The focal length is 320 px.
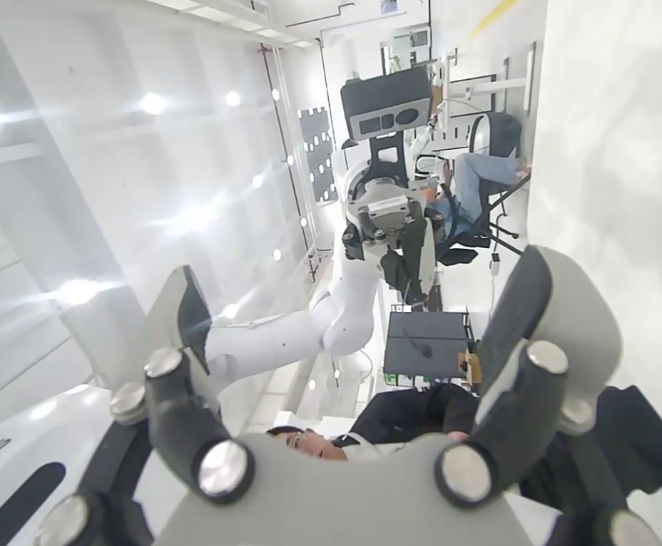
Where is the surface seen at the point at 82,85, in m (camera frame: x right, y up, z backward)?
(-2.732, 2.092, -3.491)

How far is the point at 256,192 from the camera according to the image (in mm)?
5718

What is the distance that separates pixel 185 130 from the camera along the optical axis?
4522 millimetres

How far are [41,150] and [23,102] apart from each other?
445 millimetres

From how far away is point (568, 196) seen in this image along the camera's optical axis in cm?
32.3

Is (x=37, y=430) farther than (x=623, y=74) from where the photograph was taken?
Yes

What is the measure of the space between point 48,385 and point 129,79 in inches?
142.23

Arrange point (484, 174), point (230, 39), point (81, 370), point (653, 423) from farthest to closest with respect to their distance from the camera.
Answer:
point (230, 39)
point (81, 370)
point (484, 174)
point (653, 423)

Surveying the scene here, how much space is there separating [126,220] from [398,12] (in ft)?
18.773

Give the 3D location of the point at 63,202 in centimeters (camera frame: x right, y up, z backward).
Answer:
(-282.3, 76.9, -348.3)

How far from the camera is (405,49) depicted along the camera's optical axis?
5.600 meters

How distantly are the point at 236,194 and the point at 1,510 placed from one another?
5.468 meters

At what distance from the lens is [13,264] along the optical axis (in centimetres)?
326.6

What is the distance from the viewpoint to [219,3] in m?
4.525

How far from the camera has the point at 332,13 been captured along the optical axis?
546.1cm

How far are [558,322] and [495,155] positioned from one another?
9.340 feet

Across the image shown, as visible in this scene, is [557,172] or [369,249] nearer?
[369,249]

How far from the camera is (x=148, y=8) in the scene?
13.433ft

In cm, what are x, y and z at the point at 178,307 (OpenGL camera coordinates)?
(-4.5, -1.0, -9.8)

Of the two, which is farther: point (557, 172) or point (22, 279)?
point (22, 279)

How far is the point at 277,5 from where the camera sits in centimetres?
559.0

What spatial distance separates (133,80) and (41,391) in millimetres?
3695

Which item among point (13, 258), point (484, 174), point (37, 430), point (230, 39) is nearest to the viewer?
point (37, 430)
